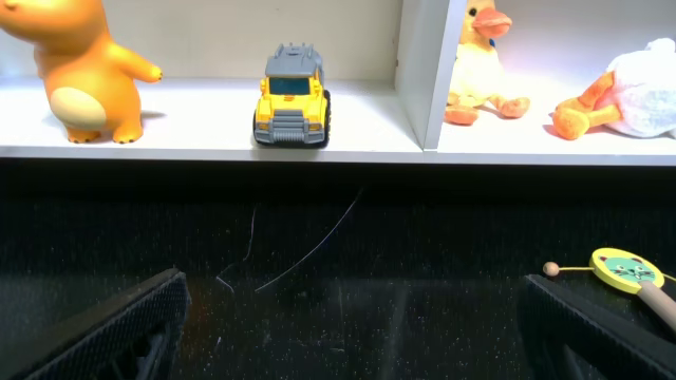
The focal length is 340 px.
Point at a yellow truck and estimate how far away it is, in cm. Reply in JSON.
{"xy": [292, 116], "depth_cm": 26.7}
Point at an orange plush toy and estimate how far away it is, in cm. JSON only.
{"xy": [90, 69], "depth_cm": 26.7}
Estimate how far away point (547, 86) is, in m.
0.436
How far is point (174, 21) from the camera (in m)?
0.420
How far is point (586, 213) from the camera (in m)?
0.394
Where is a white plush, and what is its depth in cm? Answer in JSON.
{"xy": [641, 93], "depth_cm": 29.3}
